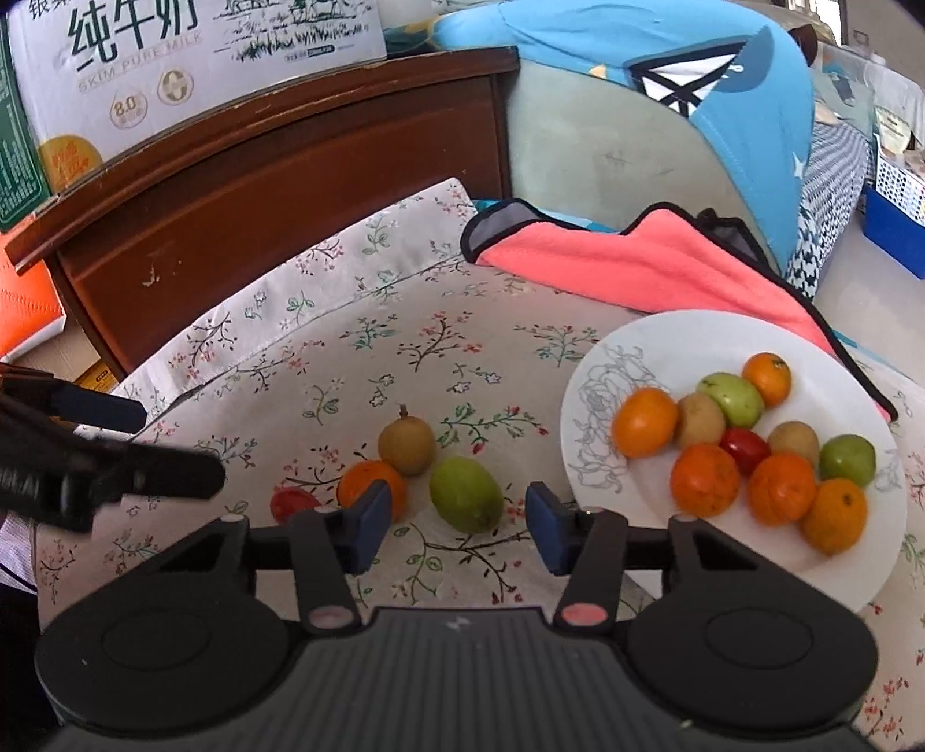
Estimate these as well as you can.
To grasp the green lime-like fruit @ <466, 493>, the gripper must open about 3 cm.
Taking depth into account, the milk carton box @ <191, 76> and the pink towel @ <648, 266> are 38 cm apart.
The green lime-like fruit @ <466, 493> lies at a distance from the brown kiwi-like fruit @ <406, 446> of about 4 cm.
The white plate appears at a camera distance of 23 cm.
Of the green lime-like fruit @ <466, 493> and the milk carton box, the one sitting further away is the milk carton box.
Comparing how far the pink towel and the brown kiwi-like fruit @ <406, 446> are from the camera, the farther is the pink towel.
